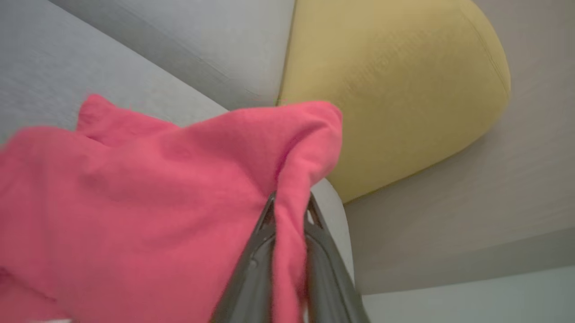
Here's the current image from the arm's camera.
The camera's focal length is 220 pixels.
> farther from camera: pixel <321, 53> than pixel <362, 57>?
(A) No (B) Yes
B
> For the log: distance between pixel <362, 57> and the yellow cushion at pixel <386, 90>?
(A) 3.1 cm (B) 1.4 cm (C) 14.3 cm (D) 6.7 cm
D
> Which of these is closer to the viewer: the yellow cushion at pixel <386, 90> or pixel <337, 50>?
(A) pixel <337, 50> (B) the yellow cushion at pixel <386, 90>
B
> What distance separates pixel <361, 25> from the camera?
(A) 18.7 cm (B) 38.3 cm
B
